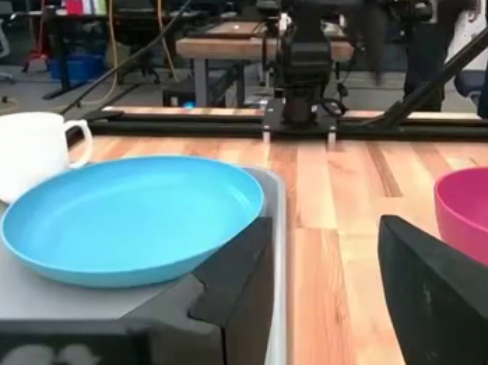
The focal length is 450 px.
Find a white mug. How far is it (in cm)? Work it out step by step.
Position in the image: (21, 137)
Edges: (18, 113), (50, 177)
Size in the image = √((50 - 18)² + (177 - 113)²) = 72 px
Actual size ≈ 8.6 cm
Distance = focal length × actual size / size in the image = 450 × 8.6 / 72 = 53.8 cm
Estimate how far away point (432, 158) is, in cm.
73.2
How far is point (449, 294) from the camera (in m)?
0.07
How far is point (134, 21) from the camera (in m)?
4.03
